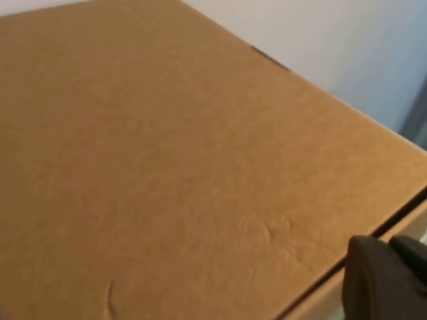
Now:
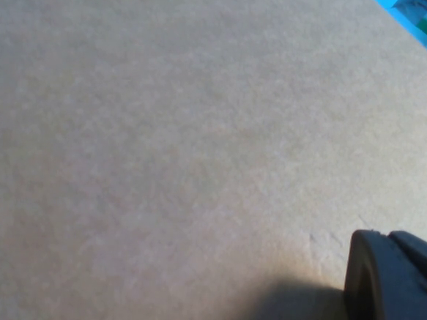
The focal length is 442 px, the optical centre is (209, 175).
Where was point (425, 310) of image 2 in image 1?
on the gripper
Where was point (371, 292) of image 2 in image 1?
on the gripper
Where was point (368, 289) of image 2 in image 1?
on the gripper
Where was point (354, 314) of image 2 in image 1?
on the gripper
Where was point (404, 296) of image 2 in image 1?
on the gripper
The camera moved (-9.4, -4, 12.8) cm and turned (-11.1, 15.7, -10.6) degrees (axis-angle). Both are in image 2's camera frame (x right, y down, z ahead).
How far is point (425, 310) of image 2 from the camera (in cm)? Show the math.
Match in image 1: it moves with the camera, so can't triangulate
Estimated depth ≈ 7.8 cm
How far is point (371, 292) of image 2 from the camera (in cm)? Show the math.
Match in image 1: it moves with the camera, so can't triangulate
Estimated depth ≈ 8.9 cm
